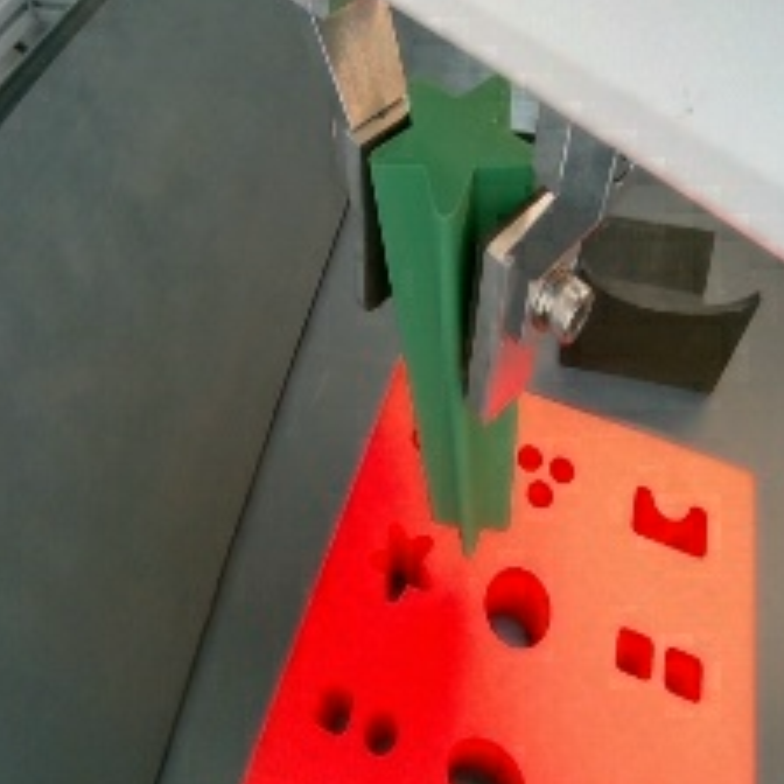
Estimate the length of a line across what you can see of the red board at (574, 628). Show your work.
Real size ~ 24.2 cm
Endpoints: (302, 628), (754, 628)
Apparent size = 754 - 302 = 452 px
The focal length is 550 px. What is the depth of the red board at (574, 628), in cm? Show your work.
Depth = focal length * real size / apparent size = 550 * 24.2 / 452 = 29.4 cm
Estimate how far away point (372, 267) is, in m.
0.147
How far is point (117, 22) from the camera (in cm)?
37.5
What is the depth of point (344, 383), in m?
0.434
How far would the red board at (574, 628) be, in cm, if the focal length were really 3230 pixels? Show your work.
Depth = focal length * real size / apparent size = 3230 * 24.2 / 452 = 172.9 cm
